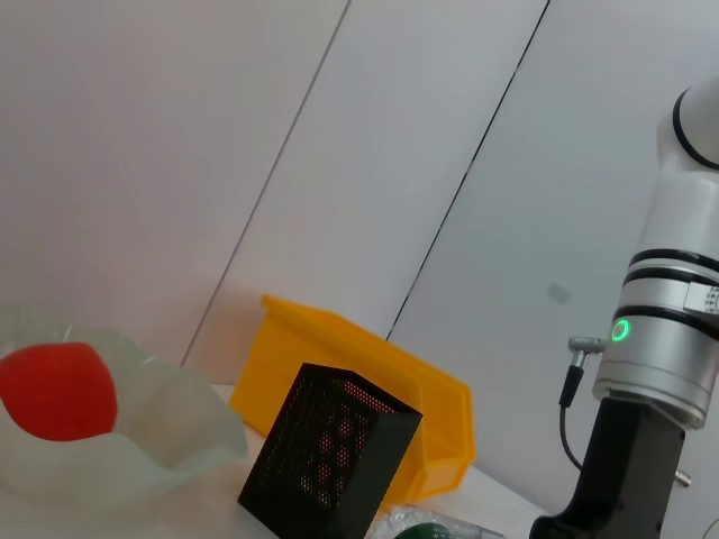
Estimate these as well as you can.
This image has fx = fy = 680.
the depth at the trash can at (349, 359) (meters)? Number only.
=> 0.603
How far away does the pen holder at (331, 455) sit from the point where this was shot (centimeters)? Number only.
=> 45.7
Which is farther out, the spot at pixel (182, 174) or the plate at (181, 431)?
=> spot at pixel (182, 174)
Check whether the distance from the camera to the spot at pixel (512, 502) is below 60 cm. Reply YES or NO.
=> NO.
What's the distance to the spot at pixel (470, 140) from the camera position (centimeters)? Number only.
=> 97.5
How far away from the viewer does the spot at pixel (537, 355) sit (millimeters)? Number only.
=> 938
